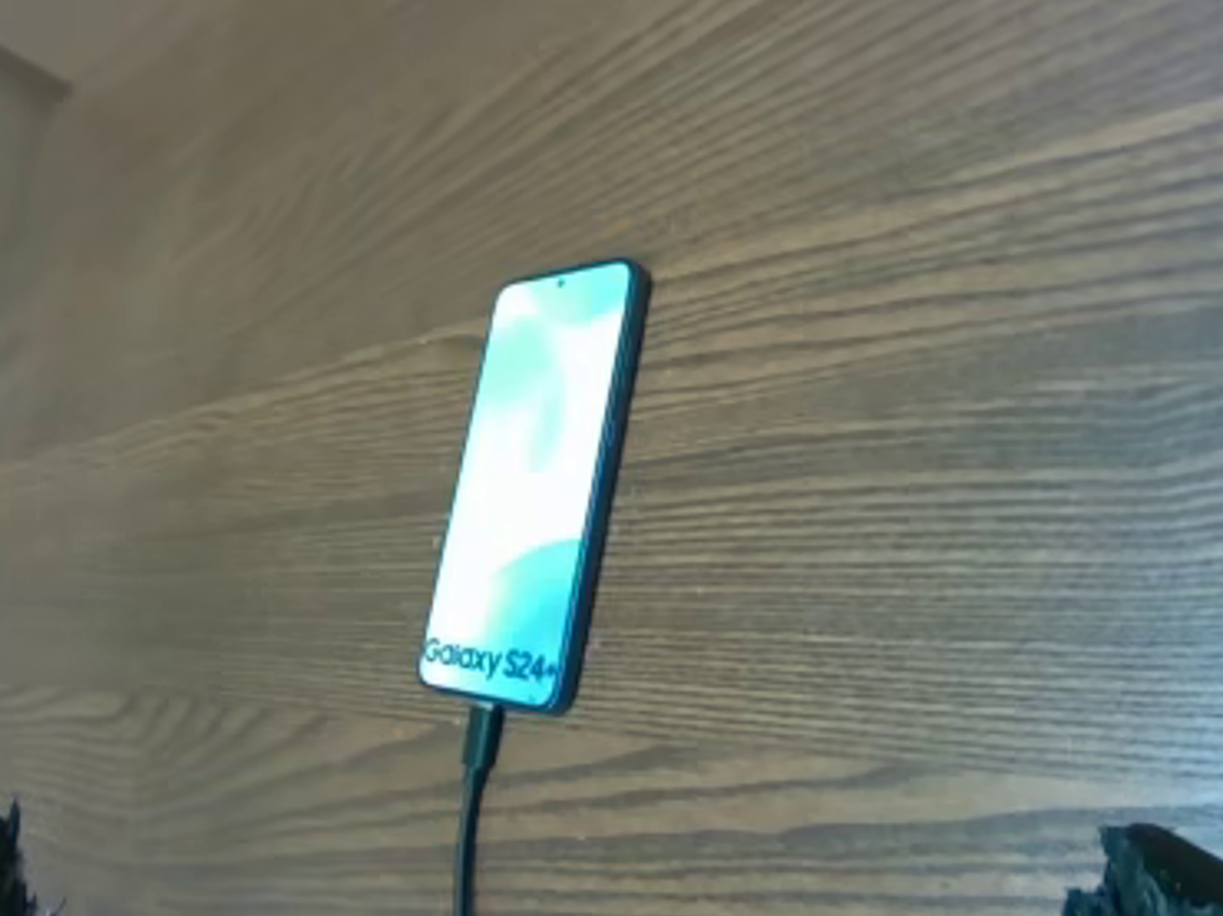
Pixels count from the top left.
> What distance is the phone from the camera at, in cm?
36.5
> Along its longest axis, how long is the phone, in cm?
15.6
